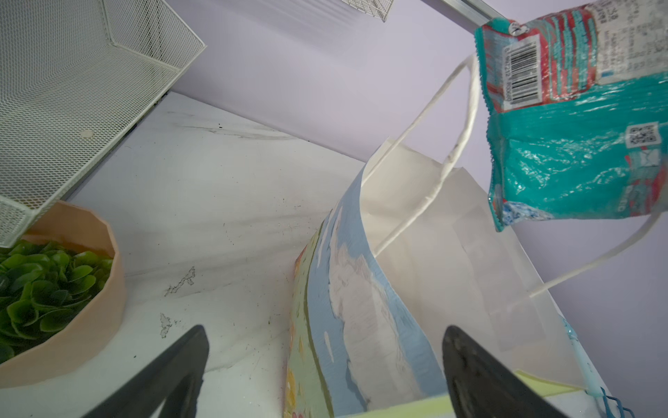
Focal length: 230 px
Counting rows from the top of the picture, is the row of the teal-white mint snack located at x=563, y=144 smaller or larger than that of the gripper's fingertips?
smaller
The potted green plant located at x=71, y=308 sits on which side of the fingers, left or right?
left
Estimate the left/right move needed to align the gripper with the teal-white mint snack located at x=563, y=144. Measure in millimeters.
right by 129 millimeters
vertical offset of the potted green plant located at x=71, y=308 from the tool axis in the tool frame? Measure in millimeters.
down by 66 millimeters
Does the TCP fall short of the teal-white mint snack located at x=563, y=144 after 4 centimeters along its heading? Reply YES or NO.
YES
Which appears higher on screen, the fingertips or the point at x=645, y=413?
the fingertips
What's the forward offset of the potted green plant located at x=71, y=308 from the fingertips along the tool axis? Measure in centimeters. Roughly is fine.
7 centimeters
